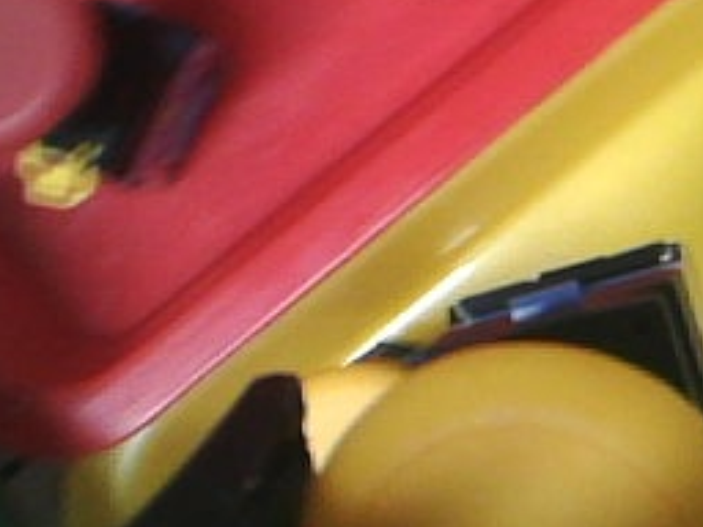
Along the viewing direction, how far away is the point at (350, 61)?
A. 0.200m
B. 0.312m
B
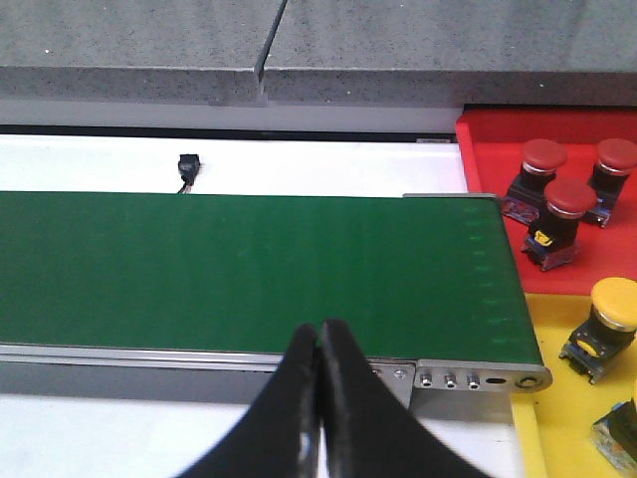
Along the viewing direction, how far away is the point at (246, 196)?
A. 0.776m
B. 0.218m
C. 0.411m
C
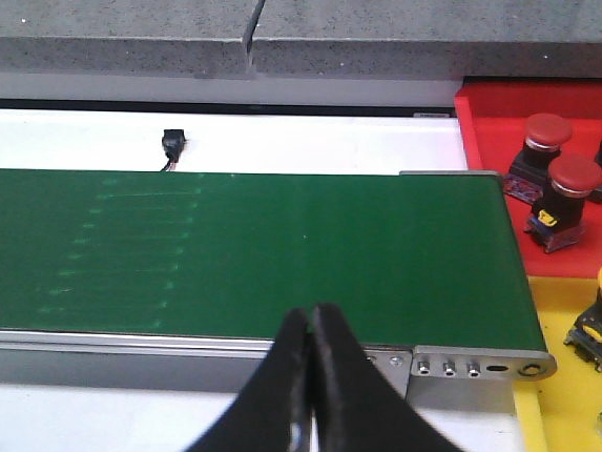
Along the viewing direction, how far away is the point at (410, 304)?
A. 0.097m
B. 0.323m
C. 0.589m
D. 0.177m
B
